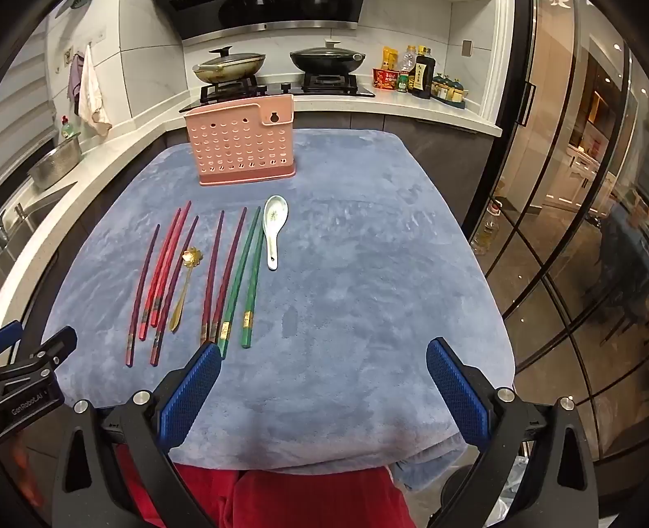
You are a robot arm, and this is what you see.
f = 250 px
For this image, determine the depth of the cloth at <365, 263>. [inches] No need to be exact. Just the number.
12
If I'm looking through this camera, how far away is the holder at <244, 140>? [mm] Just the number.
374
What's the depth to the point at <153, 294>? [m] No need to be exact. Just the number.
0.27
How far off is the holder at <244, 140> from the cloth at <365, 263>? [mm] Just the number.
284
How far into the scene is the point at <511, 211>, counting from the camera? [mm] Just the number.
1873
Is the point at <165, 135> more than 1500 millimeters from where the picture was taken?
No
